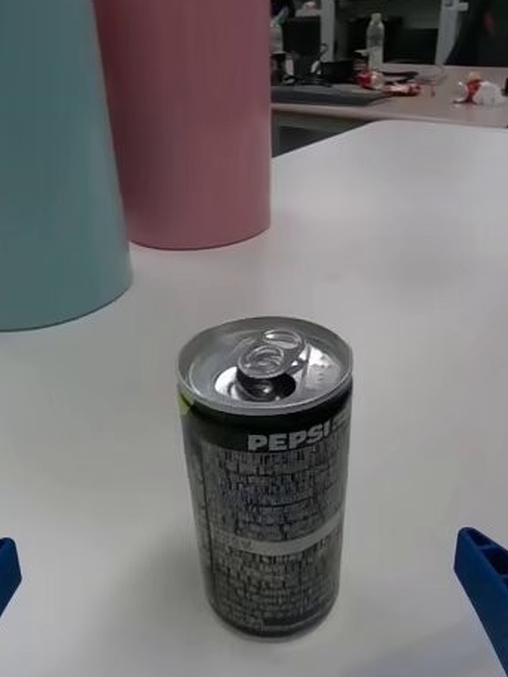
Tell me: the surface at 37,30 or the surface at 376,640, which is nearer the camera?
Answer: In this photo, of the surface at 37,30 and the surface at 376,640, the one closer to the camera is the surface at 376,640.
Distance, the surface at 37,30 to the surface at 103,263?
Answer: In the real scene, the surface at 37,30 and the surface at 103,263 are separated by 150mm, point to point.
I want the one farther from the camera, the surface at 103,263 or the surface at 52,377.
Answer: For the surface at 103,263 versus the surface at 52,377, the deeper object is the surface at 103,263.
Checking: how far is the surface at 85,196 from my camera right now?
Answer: Judging by eye, the surface at 85,196 is 403mm from the camera.
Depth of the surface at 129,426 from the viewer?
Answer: The distance from the camera to the surface at 129,426 is 311mm.
